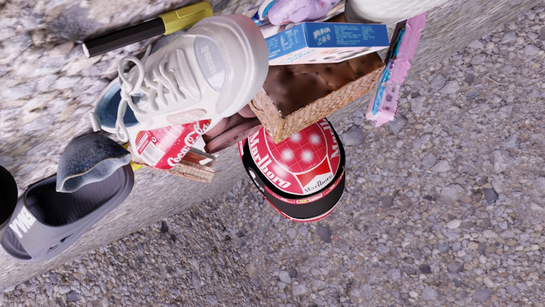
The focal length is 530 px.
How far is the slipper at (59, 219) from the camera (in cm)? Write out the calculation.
Edge pixels: (17, 259), (129, 164)
Physical span parallel to the image plane ≈ 23.2 cm
Apparent span = √((129 − 17)² + (259 − 164)²) = 147 px
Depth = focal length × physical span / apparent span = 530 × 23.2 / 147 = 83.6 cm
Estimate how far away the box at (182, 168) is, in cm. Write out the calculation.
Edge pixels: (131, 160), (214, 174)
Physical span parallel to the image plane ≈ 14.1 cm
Apparent span = √((214 − 131)² + (174 − 160)²) = 84 px
Depth = focal length × physical span / apparent span = 530 × 14.1 / 84 = 89.0 cm
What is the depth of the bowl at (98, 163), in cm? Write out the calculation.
Edge pixels: (56, 184), (130, 154)
Physical span parallel to the image plane ≈ 11.2 cm
Apparent span = √((130 − 56)² + (184 − 154)²) = 80 px
Depth = focal length × physical span / apparent span = 530 × 11.2 / 80 = 74.2 cm
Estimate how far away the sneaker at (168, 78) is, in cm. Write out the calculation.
Edge pixels: (93, 128), (266, 43)
Physical span parallel to the image plane ≈ 18.5 cm
Apparent span = √((266 − 93)² + (128 − 43)²) = 193 px
Depth = focal length × physical span / apparent span = 530 × 18.5 / 193 = 50.8 cm
